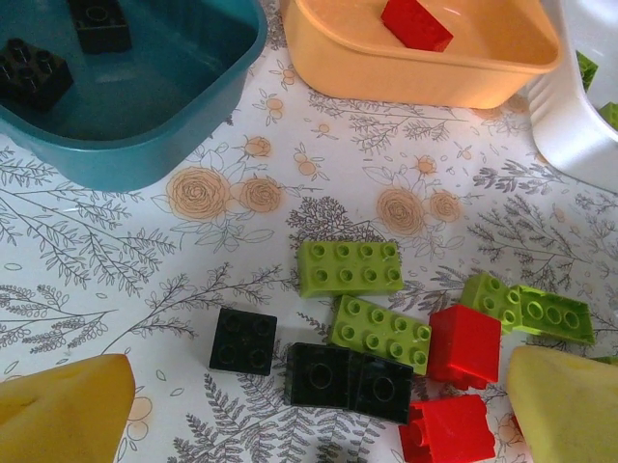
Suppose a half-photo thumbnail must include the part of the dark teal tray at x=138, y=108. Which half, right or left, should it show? Left
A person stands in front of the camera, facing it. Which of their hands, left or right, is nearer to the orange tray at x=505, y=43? Left
